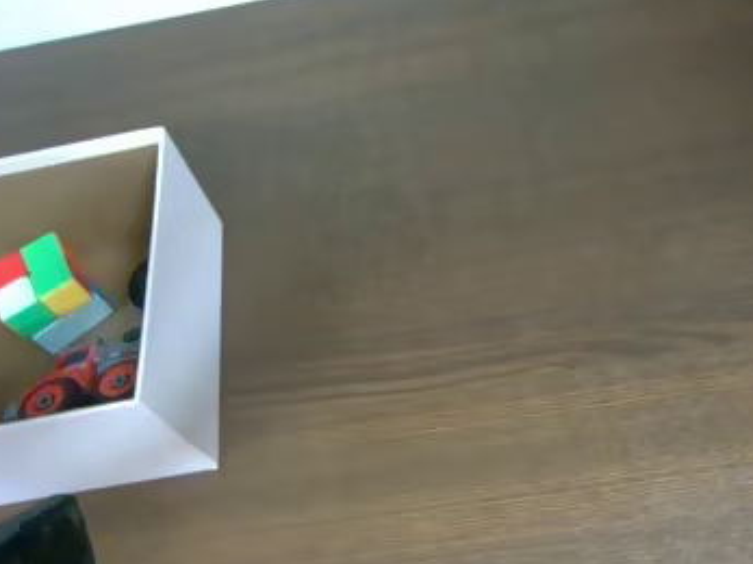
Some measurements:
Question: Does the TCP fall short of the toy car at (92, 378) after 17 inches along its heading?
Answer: no

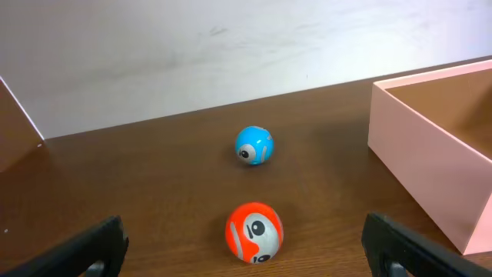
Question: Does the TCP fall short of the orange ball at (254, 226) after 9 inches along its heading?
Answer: no

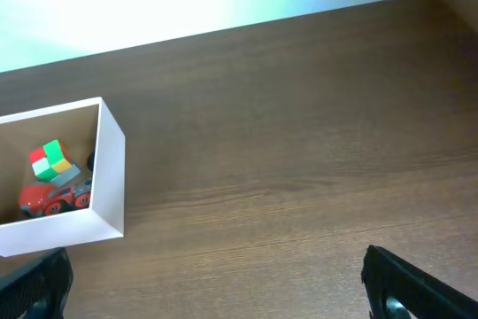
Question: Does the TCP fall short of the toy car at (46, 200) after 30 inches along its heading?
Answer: no

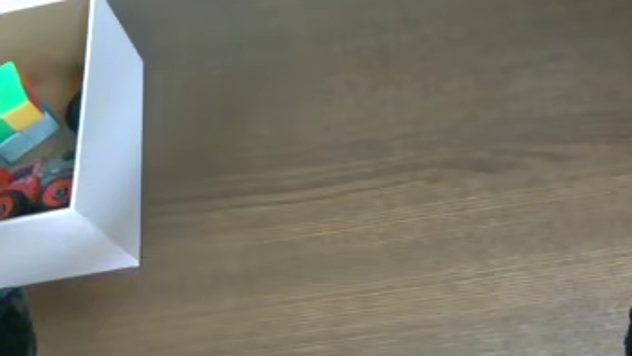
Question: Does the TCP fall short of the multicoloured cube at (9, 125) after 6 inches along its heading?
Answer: yes

